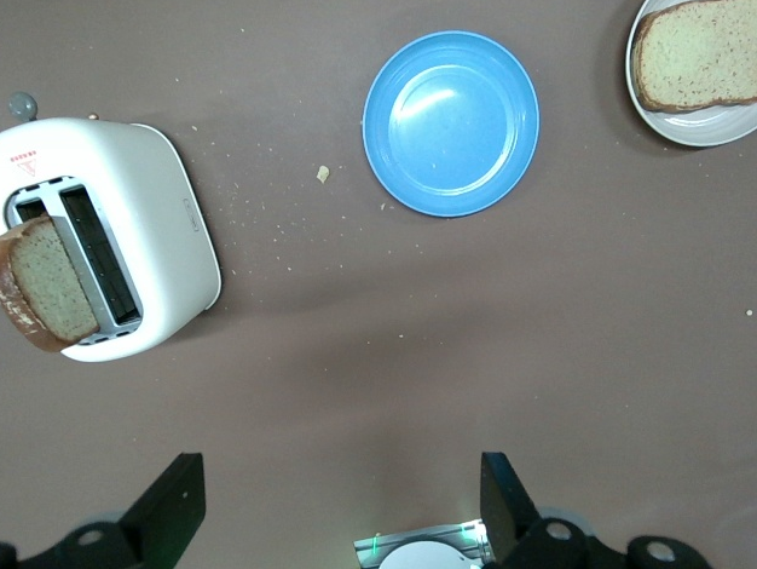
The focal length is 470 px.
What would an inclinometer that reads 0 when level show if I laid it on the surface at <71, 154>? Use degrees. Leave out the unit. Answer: 5
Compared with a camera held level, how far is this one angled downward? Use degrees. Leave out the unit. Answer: 75
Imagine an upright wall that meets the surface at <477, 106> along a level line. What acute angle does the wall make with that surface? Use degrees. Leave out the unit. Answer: 87
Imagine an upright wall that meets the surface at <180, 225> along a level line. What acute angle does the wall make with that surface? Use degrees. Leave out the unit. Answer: 0
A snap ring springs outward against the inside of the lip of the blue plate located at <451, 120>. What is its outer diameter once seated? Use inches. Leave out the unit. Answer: 7
